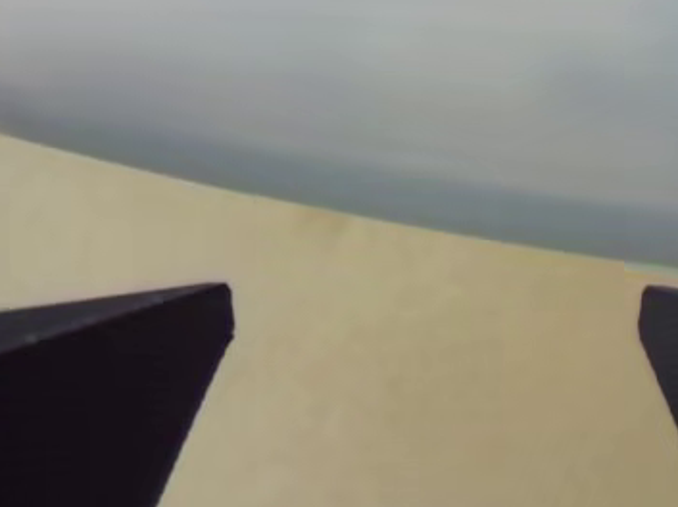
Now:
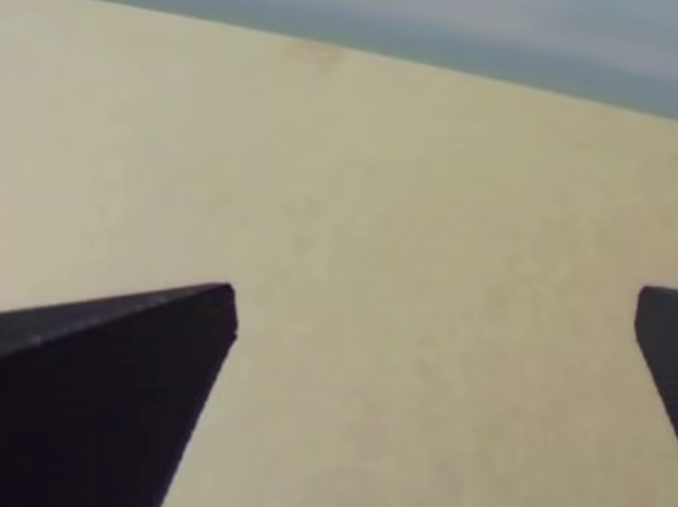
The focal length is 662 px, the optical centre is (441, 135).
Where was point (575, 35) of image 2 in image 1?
[571, 180]
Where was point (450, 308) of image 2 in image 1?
[456, 466]
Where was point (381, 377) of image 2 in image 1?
out of view
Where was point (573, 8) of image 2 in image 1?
[567, 156]
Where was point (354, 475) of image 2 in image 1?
out of view
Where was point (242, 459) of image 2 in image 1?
out of view
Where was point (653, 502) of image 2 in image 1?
out of view
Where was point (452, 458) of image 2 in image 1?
out of view
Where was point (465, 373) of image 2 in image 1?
out of view
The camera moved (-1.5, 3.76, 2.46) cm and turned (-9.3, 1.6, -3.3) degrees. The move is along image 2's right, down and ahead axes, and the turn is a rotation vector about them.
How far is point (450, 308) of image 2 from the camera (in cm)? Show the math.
In image 1: (456, 466)
Lens distortion: too large to triangulate
Depth: about 33.2 cm
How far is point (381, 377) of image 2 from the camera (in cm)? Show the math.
In image 1: out of view, so can't triangulate
Depth: about 31.0 cm
